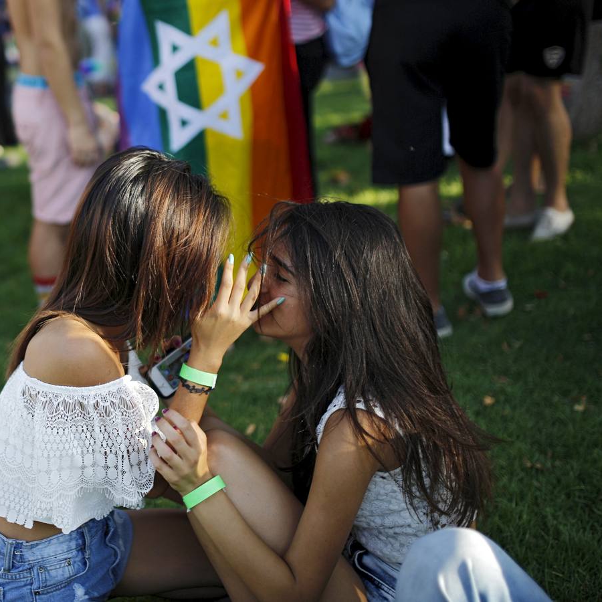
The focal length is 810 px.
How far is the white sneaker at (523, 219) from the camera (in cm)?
439.5
